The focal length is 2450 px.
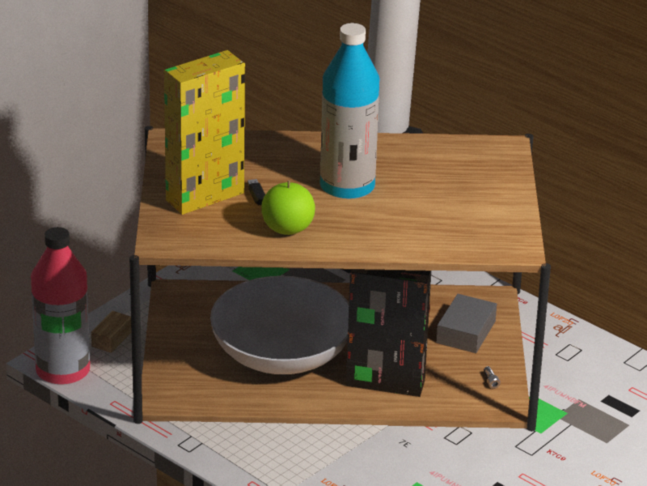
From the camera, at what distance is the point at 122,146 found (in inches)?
144.16

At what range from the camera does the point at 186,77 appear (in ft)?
9.459

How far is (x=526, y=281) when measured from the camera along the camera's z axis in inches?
193.05

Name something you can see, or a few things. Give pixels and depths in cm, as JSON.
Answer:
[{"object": "bottle", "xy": [349, 118], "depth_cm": 295.0}, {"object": "block", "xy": [467, 323], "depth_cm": 315.5}]

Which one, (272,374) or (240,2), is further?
(240,2)

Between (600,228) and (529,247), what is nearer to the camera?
(529,247)

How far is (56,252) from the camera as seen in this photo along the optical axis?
3005mm

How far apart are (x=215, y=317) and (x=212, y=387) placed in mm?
100

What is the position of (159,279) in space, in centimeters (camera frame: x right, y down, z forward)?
(-21.9, 4.9, 327.1)

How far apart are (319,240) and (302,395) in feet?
0.775

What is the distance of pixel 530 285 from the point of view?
4.892m

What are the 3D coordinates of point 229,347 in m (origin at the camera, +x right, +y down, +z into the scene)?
(-0.118, 0.130, 3.063)

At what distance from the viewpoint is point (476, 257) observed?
2.916m

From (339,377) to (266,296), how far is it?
0.164 m

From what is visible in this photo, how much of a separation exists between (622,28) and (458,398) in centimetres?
283.9

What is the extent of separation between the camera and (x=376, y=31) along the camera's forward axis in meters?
3.153

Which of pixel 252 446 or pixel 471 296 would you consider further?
pixel 471 296

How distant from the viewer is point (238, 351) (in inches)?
120.23
